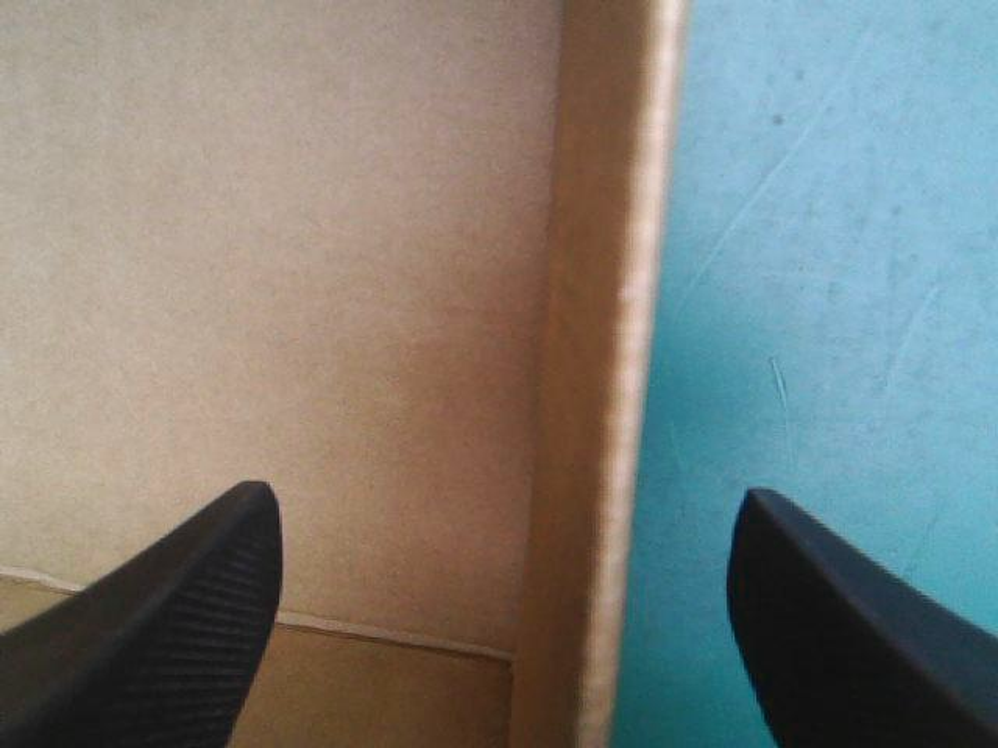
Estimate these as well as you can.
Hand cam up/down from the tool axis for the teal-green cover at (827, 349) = up
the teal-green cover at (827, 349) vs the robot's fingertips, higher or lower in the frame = higher
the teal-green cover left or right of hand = right
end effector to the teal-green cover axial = 5.6 centimetres
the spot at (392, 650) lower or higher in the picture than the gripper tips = lower
